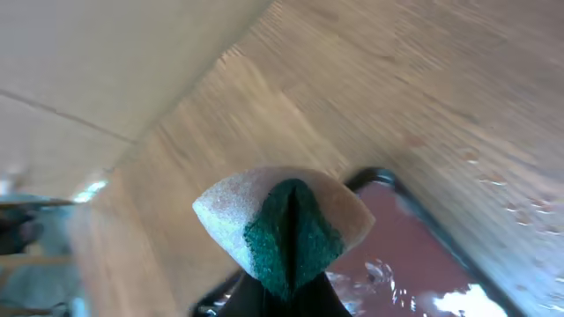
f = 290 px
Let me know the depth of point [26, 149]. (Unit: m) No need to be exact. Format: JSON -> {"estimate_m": 0.38}
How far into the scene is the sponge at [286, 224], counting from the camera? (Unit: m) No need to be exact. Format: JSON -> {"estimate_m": 0.07}
